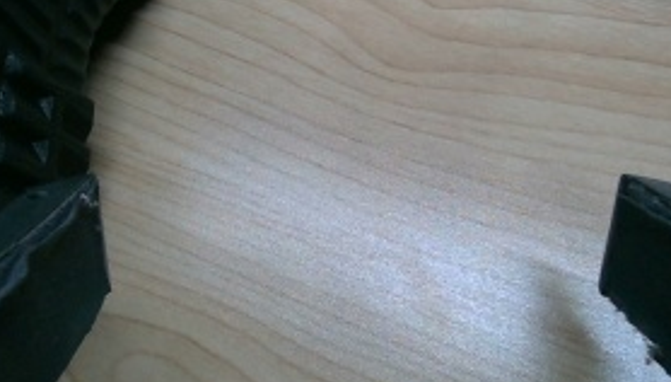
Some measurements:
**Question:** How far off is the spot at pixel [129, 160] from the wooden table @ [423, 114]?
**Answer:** I get 7.7 centimeters.

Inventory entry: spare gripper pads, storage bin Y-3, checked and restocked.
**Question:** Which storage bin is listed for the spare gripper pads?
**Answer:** The spare gripper pads are listed in storage bin Y-3.

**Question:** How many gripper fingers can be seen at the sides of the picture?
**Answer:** Two gripper fingers.

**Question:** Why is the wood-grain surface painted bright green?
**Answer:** The wood-grain surface isn't green; it is a light tan colour.

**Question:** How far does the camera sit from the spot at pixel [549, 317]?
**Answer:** 11.2 centimeters or so.

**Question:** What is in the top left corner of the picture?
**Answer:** It is a black object with a bumpy, studded surface.

